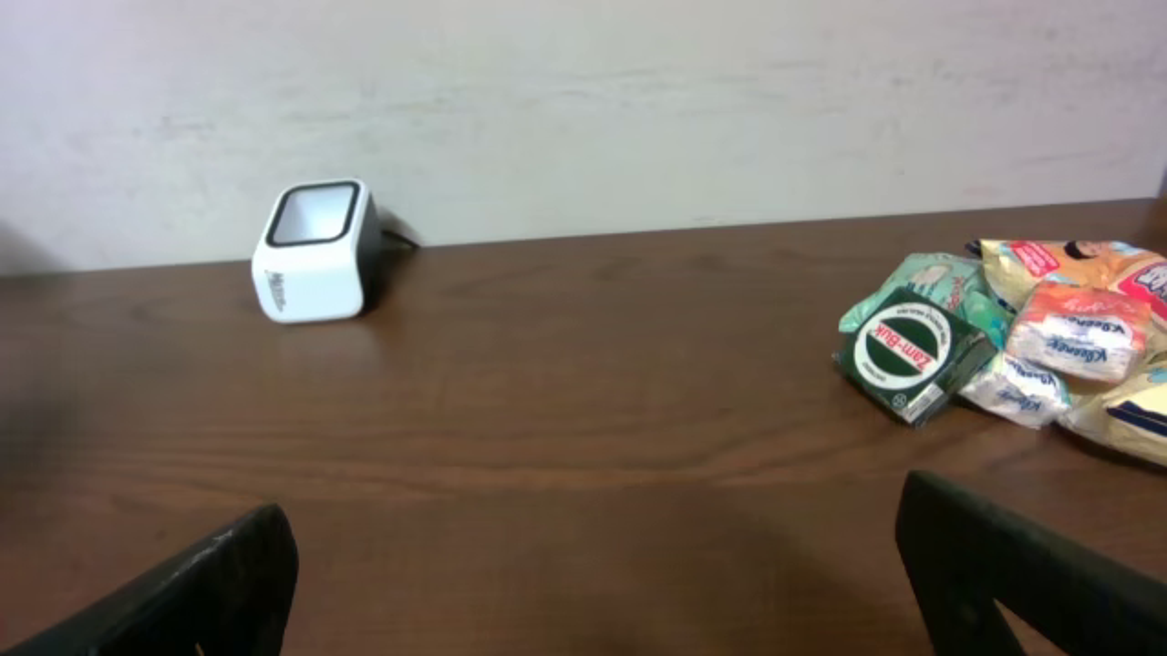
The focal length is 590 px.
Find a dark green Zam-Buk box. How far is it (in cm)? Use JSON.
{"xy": [914, 354], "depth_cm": 33.6}
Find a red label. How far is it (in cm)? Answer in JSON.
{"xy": [1040, 261], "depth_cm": 36.7}
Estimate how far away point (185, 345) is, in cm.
48.9
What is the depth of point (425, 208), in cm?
60.3
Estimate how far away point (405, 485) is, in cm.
33.4
